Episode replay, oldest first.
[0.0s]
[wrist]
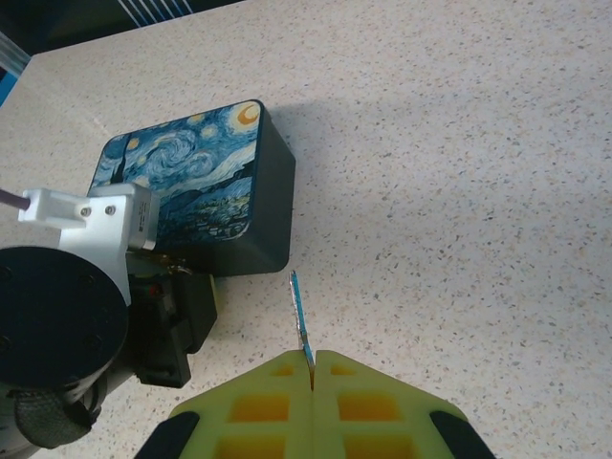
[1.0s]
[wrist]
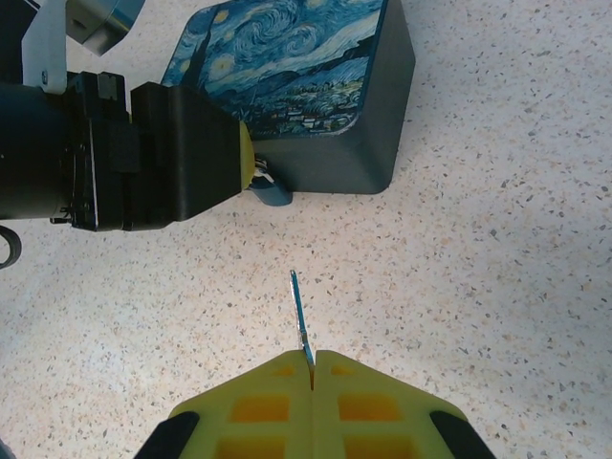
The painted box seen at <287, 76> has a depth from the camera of 225 mm.
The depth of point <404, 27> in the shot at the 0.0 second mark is 393 mm.
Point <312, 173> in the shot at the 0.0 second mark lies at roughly 352 mm from the camera.
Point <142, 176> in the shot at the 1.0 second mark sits 157 mm from the camera.
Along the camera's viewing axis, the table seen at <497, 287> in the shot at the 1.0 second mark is 202 mm out.
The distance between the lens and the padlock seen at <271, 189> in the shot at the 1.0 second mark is 262 mm.
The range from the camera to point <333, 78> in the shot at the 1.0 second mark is 207 mm.
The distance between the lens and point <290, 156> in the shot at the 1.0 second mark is 223 mm.
